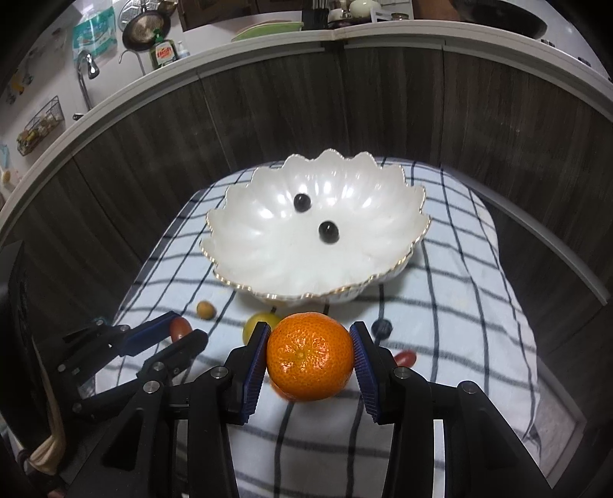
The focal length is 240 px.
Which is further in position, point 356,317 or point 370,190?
point 370,190

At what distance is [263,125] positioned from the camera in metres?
0.601

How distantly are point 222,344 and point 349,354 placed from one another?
0.630 feet

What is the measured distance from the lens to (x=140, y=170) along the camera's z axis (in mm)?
475

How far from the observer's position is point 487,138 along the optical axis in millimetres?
354

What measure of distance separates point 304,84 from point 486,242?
657 mm

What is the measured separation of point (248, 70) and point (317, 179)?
1.418 feet

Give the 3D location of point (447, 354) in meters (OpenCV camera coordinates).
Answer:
(0.134, 0.089, 0.190)

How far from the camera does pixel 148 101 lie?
1.231ft

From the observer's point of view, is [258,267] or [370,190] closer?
[258,267]

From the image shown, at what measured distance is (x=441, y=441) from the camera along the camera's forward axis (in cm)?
13.5

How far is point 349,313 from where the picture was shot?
247mm

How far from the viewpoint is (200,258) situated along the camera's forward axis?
0.345 meters

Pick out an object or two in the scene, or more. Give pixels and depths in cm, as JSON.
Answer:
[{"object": "bright orange dimpled mandarin", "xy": [309, 356], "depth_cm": 9.2}]

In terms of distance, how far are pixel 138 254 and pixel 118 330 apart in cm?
63.4

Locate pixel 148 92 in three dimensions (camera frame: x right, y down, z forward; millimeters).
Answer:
(-398, -420, 359)

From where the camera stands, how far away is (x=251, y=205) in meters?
0.358

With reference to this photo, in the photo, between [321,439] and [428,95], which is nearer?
[321,439]
